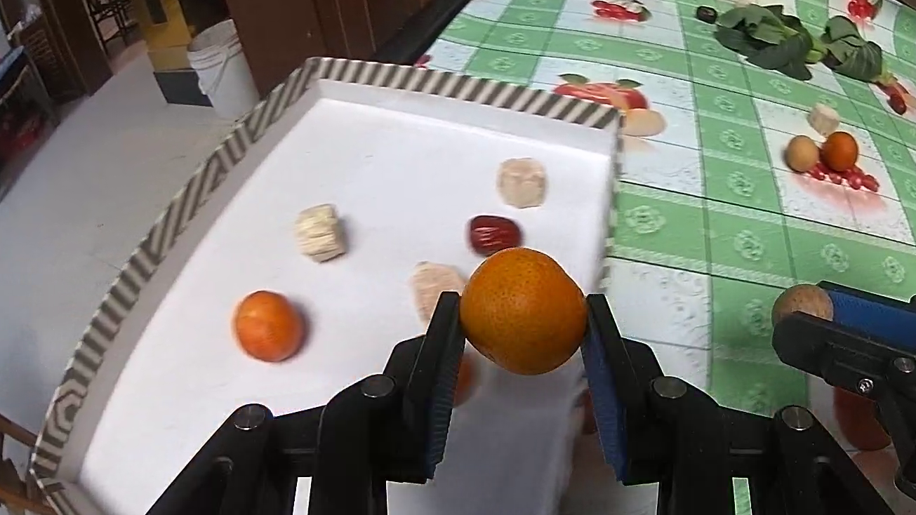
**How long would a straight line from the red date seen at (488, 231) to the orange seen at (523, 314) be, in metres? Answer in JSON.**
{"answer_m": 0.110}

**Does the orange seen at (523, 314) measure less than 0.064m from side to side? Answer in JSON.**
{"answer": true}

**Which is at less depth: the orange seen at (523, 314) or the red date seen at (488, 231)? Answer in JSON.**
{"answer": "orange"}

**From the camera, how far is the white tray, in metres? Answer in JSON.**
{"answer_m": 0.271}

